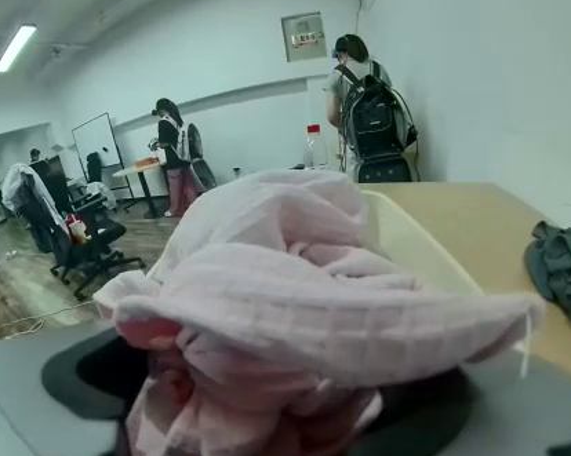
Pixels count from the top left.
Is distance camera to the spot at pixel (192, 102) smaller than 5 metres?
yes
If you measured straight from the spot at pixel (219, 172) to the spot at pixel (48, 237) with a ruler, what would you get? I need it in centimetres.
I'd say 242 centimetres.
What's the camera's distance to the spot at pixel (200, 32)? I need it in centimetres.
Roughly 188 centimetres from the viewpoint.
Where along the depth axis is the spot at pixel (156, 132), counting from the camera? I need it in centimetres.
266 centimetres, roughly.
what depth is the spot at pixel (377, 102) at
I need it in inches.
About 40 inches.
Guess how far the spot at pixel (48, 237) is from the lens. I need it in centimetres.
That's 94 centimetres.
